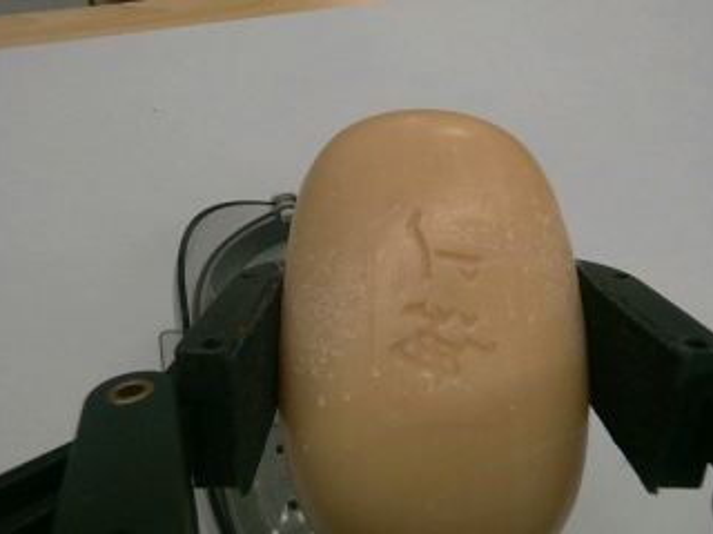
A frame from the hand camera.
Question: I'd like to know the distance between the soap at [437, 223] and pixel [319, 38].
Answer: approx. 27.9 cm

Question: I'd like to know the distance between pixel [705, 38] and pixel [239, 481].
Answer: approx. 42.7 cm

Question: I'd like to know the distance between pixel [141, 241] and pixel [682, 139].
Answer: approx. 30.1 cm

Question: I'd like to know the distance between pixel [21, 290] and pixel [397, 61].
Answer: approx. 23.9 cm

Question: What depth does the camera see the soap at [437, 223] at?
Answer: approx. 7.8 cm

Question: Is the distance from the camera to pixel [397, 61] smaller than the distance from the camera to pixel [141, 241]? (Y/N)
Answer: N

